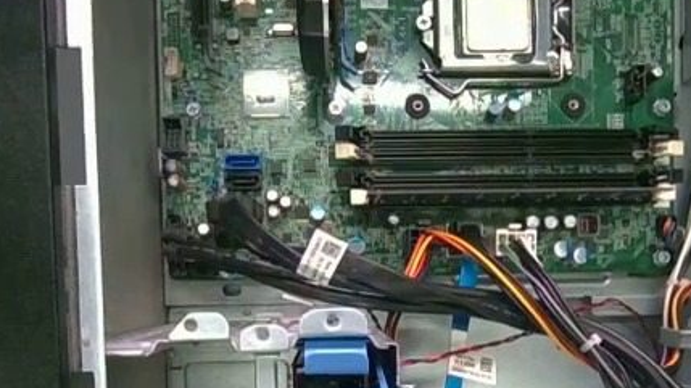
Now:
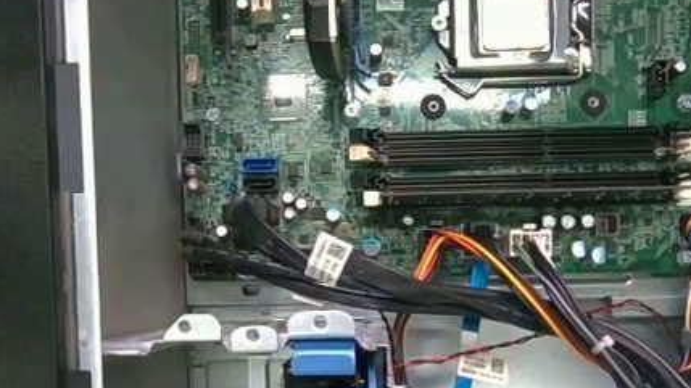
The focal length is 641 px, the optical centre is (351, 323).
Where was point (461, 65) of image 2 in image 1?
[445, 65]
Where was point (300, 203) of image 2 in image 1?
[284, 201]
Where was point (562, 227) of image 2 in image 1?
[545, 227]
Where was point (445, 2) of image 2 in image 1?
[429, 2]
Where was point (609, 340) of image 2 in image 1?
[597, 338]
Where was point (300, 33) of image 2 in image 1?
[284, 28]
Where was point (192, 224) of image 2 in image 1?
[172, 222]
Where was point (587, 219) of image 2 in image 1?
[569, 220]
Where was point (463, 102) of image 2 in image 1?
[446, 102]
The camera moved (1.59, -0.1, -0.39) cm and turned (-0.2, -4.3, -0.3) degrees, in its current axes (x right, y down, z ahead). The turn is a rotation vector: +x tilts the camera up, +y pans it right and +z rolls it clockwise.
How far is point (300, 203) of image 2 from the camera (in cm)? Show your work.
In image 1: (284, 201)
Lens distortion: small
With the camera's turn undone = (284, 201) rotated by (0.2, 4.3, 0.3) degrees = (333, 199)
Parallax in x = 333 − 300 = 33 px
Pixels from centre = 333 − 351 = -18 px
Depth = (focal length × move right − pixels from centre × move ahead) ÷ parallax = (641 × 1.59 − (-18) × (-0.39)) ÷ 33 = (1019.19 − 7.02) ÷ 33 = 1012.17 ÷ 33 = 30.7 cm
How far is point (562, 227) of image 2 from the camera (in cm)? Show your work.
In image 1: (545, 227)
Lens distortion: small
With the camera's turn undone = (545, 227) rotated by (0.2, 4.3, 0.3) degrees = (599, 223)
Parallax in x = 599 − 562 = 37 px
Pixels from centre = 599 − 351 = 248 px
Depth = (focal length × move right − pixels from centre × move ahead) ÷ parallax = (641 × 1.59 − 248 × (-0.39)) ÷ 37 = (1019.19 − (-96.72)) ÷ 37 = 1115.91 ÷ 37 = 30.2 cm
